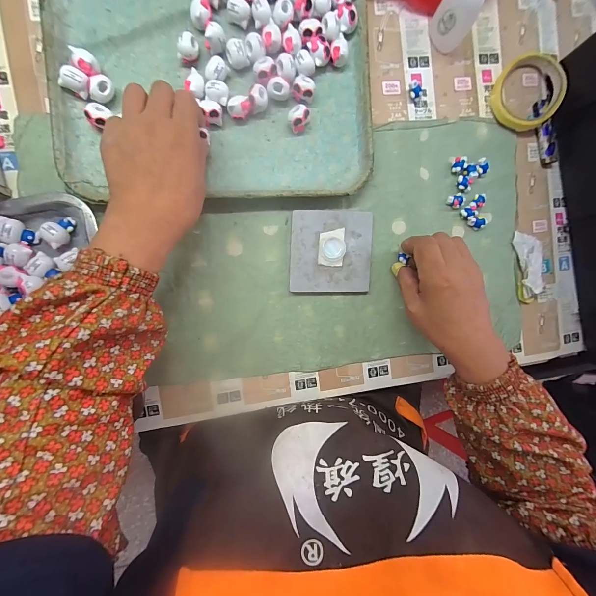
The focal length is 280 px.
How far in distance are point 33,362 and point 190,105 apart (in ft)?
0.778

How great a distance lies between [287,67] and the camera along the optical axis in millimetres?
310

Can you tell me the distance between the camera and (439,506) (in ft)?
0.690

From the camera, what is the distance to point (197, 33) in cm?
31.3

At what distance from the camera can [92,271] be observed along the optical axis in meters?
0.216

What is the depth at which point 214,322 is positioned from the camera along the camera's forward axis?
33.7cm

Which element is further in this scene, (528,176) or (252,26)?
(528,176)

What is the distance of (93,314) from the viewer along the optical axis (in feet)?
0.650

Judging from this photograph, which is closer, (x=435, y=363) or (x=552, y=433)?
(x=552, y=433)

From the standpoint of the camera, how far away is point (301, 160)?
1.098ft

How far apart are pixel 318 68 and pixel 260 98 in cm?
8.2

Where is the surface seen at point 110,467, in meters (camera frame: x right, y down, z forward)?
(-0.140, 0.127, 0.210)

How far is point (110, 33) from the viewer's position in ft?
0.991

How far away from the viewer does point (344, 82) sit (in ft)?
1.093

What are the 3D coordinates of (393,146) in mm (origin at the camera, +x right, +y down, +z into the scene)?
(118, -188, 347)

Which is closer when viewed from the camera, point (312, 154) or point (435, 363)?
point (312, 154)

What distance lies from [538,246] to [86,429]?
20.73 inches

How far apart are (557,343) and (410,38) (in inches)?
17.66

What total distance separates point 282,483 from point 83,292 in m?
0.212

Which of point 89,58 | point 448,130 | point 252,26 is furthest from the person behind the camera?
point 448,130

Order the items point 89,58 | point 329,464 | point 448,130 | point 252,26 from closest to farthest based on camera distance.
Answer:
point 329,464 → point 89,58 → point 252,26 → point 448,130

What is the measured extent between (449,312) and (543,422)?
0.452ft

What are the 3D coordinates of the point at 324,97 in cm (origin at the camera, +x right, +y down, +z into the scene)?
(3.2, -23.8, 33.3)
